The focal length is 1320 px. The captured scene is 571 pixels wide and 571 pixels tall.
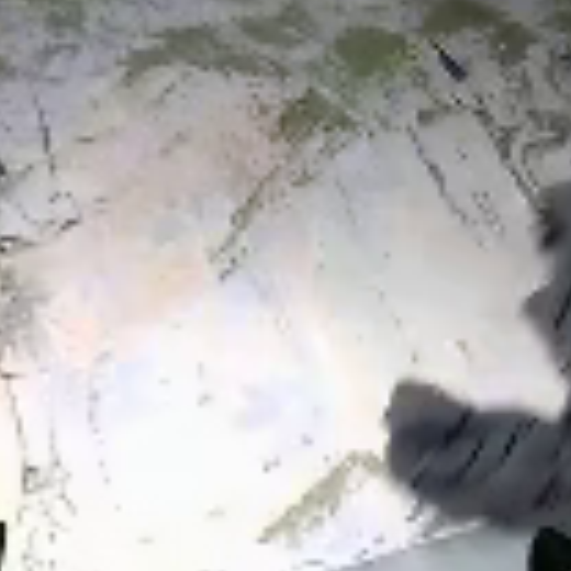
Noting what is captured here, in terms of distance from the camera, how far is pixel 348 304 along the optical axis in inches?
26.11

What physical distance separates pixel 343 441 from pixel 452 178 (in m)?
0.193

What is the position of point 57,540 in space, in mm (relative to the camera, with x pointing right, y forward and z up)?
(-93, 535, -105)

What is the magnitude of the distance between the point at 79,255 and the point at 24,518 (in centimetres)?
14.0

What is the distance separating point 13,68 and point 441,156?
0.785 feet

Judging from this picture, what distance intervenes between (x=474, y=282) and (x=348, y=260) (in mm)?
71

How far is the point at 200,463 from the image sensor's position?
0.579 m

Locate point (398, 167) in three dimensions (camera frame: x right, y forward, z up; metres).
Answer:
(0.061, 0.727, 0.064)

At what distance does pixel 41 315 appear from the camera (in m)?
0.595

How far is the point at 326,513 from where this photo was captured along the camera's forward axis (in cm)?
58.7

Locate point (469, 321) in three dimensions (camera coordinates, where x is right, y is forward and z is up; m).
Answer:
(0.094, 0.679, -0.018)

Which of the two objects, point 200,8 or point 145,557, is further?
point 200,8

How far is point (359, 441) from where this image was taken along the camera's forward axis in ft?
2.014

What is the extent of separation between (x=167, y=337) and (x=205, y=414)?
0.043 meters

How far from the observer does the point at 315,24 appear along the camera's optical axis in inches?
30.46

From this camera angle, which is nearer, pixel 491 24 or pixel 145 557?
pixel 145 557

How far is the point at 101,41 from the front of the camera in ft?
2.317

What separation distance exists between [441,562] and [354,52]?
0.317 meters

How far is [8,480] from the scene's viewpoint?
54.3cm

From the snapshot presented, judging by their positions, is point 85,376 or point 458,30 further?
point 458,30

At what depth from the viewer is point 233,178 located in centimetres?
68.2
